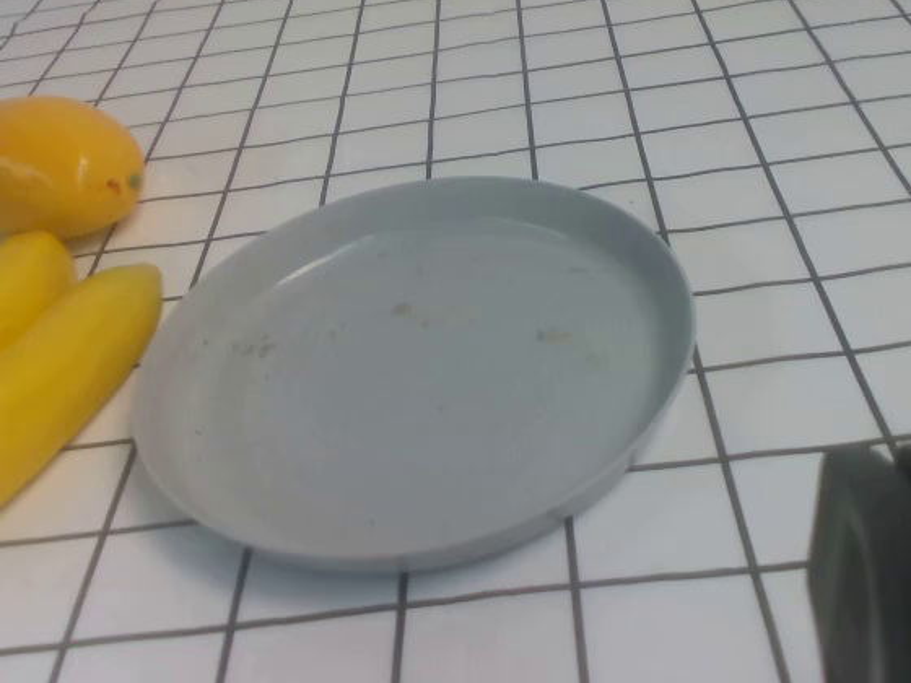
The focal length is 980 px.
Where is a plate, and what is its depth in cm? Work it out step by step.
Position in the image: (407, 382)
Endpoints: (137, 440), (692, 313)
Size in the image = sqrt((692 - 137)^2 + (440 - 313)^2) = 569 px
True size ≈ 18.9 cm
Distance from the camera = focal length * true size / size in the image = 980 * 18.9 / 569 = 32.6 cm
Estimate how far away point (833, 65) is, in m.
0.497
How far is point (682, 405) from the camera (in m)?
0.327
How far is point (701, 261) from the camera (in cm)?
38.8
